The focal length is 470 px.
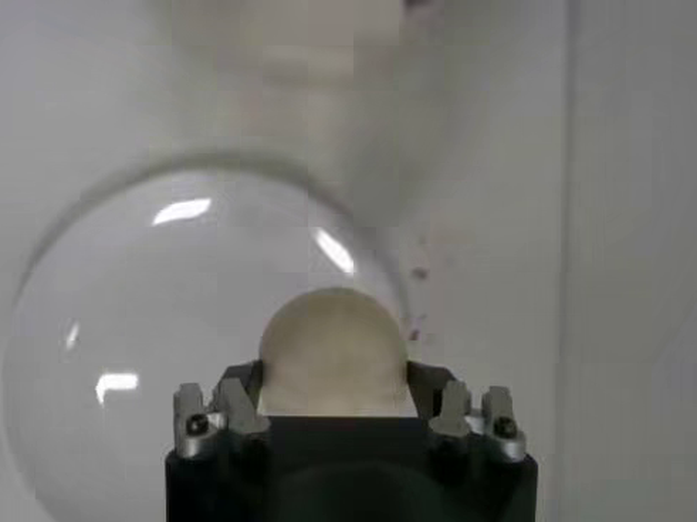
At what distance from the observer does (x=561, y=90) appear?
470mm

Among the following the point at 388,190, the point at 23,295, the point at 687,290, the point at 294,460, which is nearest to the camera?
the point at 294,460

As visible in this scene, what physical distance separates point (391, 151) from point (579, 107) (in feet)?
0.662

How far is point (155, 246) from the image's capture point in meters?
0.359

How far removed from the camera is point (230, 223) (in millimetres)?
374

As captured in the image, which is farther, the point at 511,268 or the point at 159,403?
the point at 511,268

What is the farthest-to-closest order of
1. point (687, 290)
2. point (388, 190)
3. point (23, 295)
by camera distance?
point (687, 290)
point (388, 190)
point (23, 295)

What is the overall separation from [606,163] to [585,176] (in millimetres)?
26

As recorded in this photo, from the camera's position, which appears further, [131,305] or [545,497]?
[545,497]

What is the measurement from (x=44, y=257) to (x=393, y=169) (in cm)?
29.3

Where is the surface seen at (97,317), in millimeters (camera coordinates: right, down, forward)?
(-197, 44, 348)

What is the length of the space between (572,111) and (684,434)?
339 mm

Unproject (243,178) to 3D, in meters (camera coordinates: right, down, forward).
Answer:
(-0.087, -0.068, 0.378)

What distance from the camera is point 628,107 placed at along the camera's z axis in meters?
0.479

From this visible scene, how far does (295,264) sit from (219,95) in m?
0.154

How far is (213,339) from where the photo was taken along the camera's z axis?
37.3 cm

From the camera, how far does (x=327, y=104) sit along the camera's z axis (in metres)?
0.404

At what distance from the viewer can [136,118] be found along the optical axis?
36.4 centimetres

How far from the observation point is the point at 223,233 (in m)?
0.373

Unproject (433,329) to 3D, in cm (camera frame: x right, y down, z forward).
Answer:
(7.6, 6.3, 43.0)

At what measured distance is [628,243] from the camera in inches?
18.61

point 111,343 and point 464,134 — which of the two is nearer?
point 111,343

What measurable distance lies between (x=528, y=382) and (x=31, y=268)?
0.446 meters
